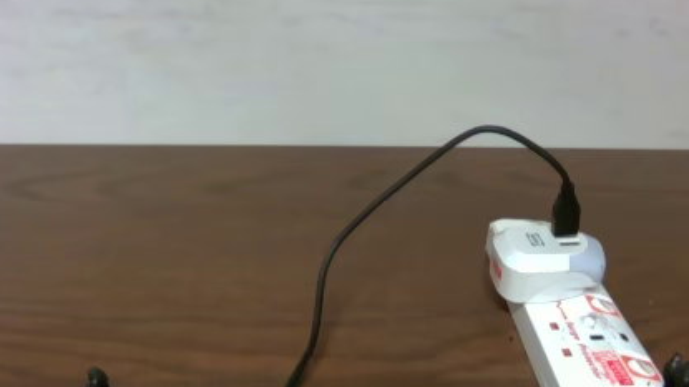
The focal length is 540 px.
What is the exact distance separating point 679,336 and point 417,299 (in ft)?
0.585

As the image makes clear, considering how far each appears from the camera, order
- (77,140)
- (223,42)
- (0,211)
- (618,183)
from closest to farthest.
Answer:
(0,211), (618,183), (223,42), (77,140)

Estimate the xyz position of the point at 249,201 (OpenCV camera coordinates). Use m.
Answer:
(-0.088, 0.008, 0.514)

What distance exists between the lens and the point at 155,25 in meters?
0.572

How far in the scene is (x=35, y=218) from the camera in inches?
19.41

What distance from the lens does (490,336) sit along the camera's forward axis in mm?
345

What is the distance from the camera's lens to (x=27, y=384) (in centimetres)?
32.1

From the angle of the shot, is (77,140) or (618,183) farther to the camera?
(77,140)

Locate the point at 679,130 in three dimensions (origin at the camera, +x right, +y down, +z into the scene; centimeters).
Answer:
(39.0, -7.4, 60.4)

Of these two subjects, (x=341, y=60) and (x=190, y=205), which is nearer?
(x=190, y=205)

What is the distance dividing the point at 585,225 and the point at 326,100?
11.83 inches

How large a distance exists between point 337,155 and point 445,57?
156 mm

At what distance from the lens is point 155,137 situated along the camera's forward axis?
2.061 feet

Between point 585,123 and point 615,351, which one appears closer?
point 615,351

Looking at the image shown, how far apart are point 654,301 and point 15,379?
1.397ft

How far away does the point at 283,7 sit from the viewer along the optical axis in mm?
561

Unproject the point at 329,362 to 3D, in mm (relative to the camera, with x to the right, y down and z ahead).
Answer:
(-9, 105, 330)

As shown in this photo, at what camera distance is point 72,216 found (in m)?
0.492

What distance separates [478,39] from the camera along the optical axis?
0.568 meters

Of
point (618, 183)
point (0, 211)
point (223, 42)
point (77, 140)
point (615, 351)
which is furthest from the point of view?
point (77, 140)

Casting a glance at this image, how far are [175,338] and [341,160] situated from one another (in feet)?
0.974

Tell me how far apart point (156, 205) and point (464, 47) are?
1.141 feet

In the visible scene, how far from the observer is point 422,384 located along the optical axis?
1.019 ft
